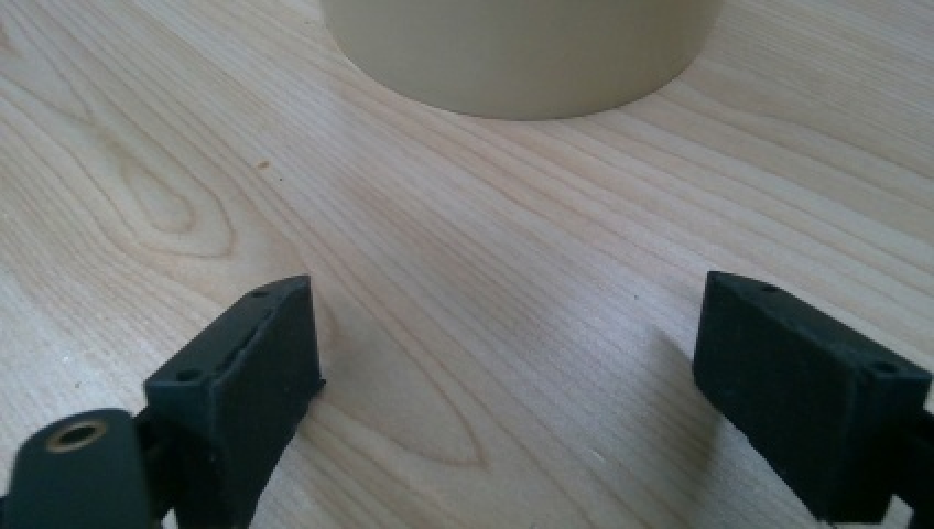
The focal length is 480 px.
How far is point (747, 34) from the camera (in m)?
0.155
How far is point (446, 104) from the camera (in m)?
0.136
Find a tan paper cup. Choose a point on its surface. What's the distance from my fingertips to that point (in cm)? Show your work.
Where the fingertips would meet: at (504, 292), depth ≈ 11.2 cm
Tan paper cup: at (520, 60), depth ≈ 12.0 cm
Ahead = object depth − fingertip depth = 12.0 − 11.2 = 0.8 cm
Right of the fingertips ≈ 0.5 cm
Down from the fingertips ≈ -5.8 cm
Straight-line distance = √(ahead² + right² + down²) = √(0.8² + 0.5² + (-5.8)²) = 5.9 cm
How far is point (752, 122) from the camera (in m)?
0.136
